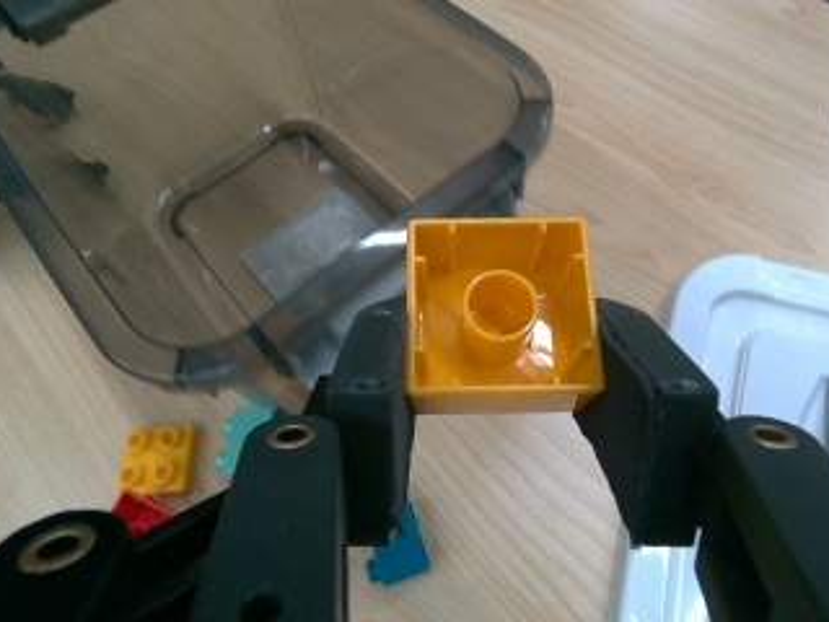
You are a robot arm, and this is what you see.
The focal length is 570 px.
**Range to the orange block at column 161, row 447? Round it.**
10 inches or so.

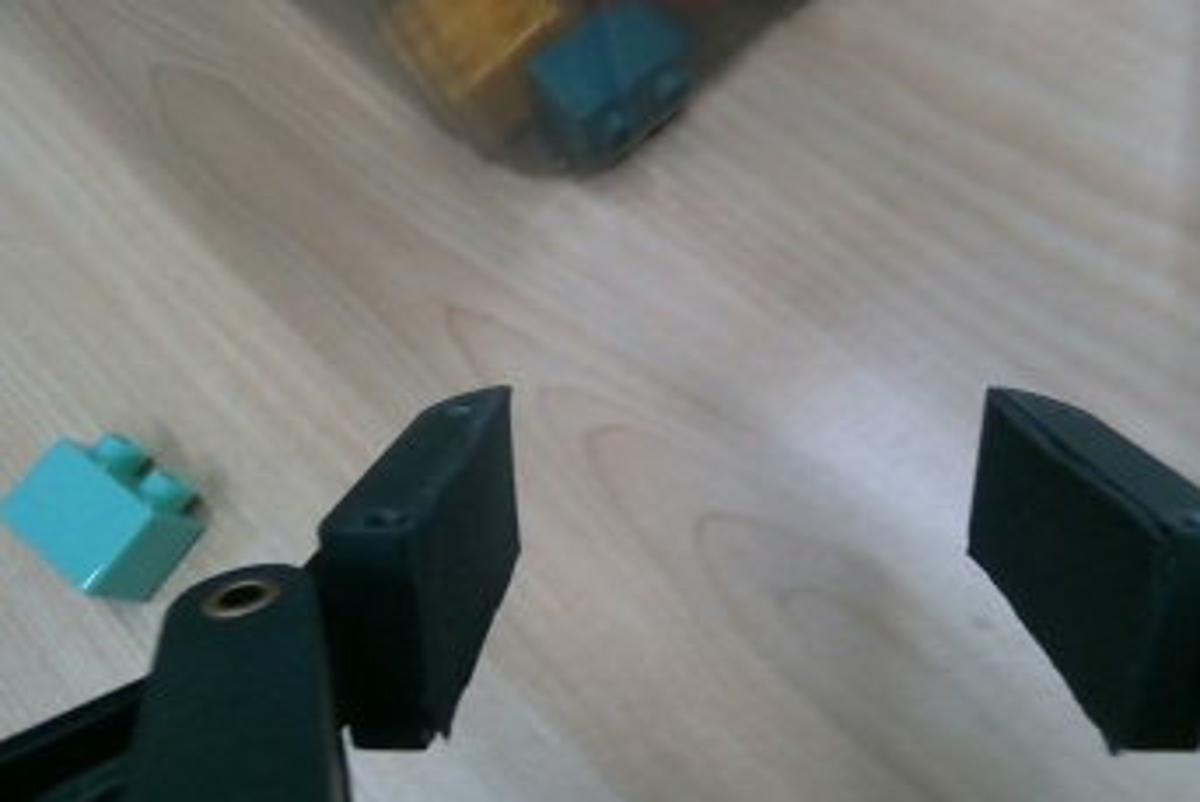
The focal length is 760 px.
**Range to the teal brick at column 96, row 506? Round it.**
6 inches or so.

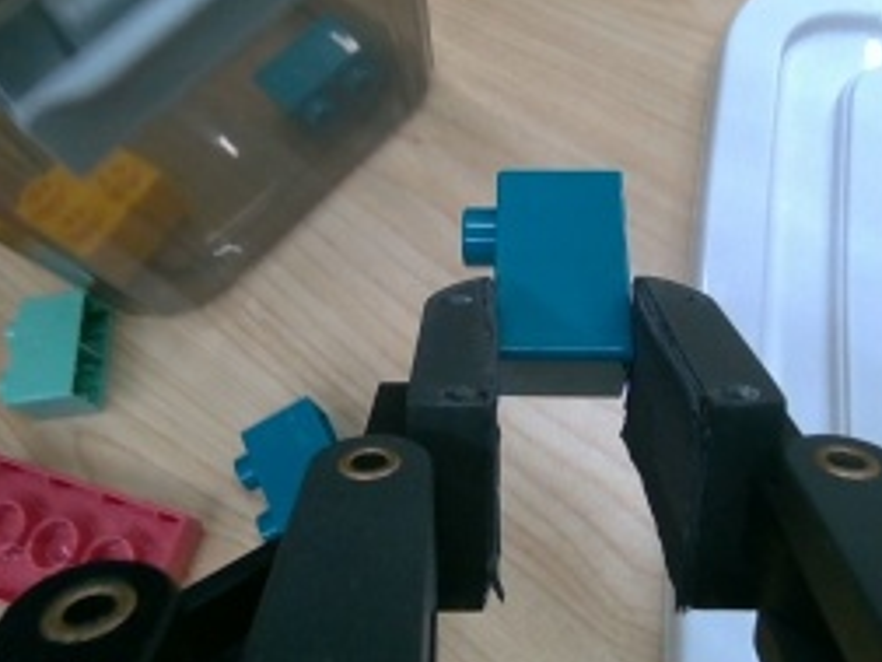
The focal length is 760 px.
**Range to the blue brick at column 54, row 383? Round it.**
8 inches or so.

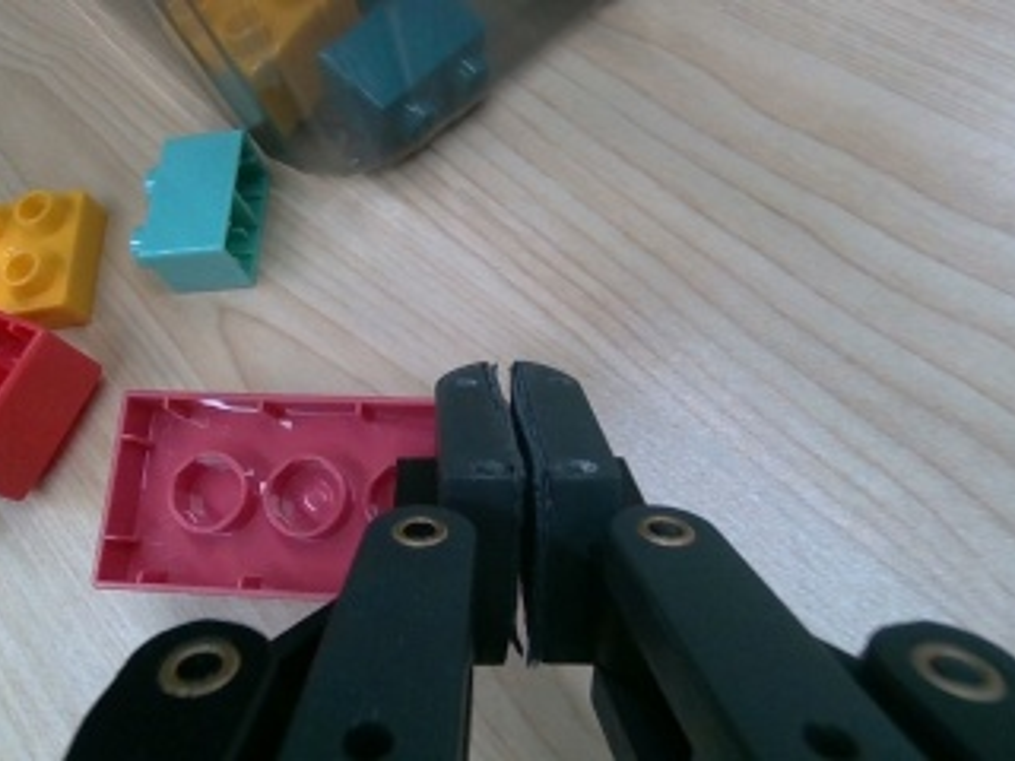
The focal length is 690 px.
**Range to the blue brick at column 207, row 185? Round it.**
6 inches or so.

